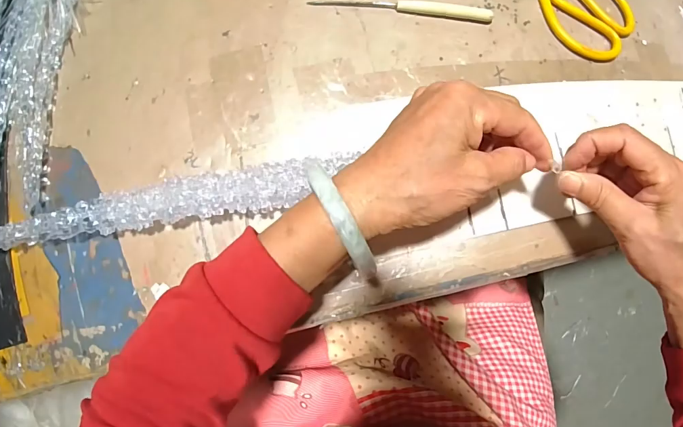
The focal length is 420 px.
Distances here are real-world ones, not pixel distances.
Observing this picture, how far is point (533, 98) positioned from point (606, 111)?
0.07 m

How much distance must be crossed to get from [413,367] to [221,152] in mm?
296

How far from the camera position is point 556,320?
0.93m

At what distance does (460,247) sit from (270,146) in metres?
0.16

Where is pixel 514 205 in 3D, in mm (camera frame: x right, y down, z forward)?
(129, -8, 295)

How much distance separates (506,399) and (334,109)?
33.2 centimetres

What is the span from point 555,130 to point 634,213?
123 millimetres

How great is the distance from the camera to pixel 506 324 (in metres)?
0.49

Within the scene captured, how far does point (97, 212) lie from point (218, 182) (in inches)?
4.11

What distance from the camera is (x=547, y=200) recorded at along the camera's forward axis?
293 millimetres

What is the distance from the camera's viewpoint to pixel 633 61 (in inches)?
12.05

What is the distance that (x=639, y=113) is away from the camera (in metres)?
0.30

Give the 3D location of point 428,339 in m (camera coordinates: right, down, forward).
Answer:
(0.096, 0.144, 0.454)

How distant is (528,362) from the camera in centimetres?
45.1

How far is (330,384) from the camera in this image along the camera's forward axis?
0.36 m

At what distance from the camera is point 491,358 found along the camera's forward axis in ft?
1.48

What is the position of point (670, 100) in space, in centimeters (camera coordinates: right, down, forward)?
(30.5, -12.4, 30.1)

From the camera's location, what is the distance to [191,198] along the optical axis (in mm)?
276
